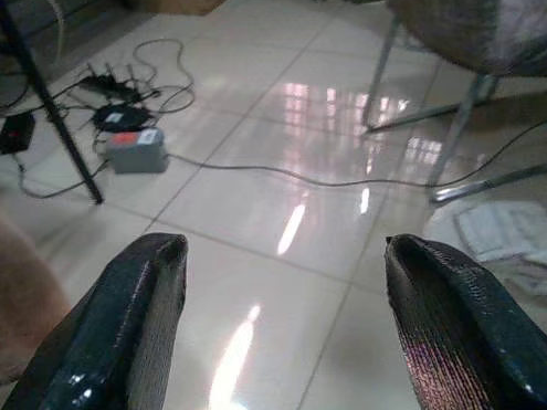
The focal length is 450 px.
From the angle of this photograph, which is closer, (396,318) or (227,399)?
(396,318)

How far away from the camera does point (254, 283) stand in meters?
1.03

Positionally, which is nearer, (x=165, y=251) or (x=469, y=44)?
(x=165, y=251)

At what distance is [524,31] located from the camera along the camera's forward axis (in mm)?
937

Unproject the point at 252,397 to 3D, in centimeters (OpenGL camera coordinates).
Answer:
(-4.0, -36.7, -85.5)

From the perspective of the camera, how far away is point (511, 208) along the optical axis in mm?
1031

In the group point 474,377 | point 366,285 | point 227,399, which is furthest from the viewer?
point 366,285

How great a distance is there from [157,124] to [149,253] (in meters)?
1.53

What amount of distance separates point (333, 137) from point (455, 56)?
49.5 centimetres

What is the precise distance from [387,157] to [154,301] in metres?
1.31

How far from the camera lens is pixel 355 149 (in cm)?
135.9

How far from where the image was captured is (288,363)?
35.34 inches

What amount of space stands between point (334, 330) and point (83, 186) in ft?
2.82

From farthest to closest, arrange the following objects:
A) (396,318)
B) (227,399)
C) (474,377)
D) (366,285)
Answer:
(366,285)
(227,399)
(396,318)
(474,377)

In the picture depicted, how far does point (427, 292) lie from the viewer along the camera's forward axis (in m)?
0.09

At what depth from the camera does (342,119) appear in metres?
1.47

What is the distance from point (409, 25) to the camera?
1.08 metres

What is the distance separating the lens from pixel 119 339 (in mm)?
62

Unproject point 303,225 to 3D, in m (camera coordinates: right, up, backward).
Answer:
(0.075, -0.054, -1.153)

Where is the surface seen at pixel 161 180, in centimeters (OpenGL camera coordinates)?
(-33.0, 7.1, -132.0)

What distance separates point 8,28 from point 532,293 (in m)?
1.19

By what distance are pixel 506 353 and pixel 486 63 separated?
991 mm
